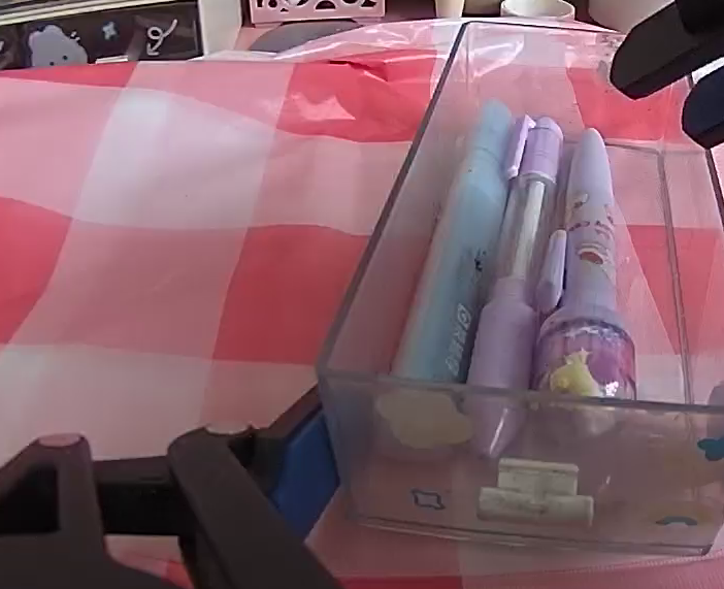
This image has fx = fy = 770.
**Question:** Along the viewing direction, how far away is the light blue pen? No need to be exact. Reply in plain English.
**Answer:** 7 in, roughly.

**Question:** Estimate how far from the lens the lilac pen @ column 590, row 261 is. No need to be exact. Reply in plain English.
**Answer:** The camera is 7 in from the lilac pen @ column 590, row 261.

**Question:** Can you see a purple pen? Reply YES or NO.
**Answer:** YES

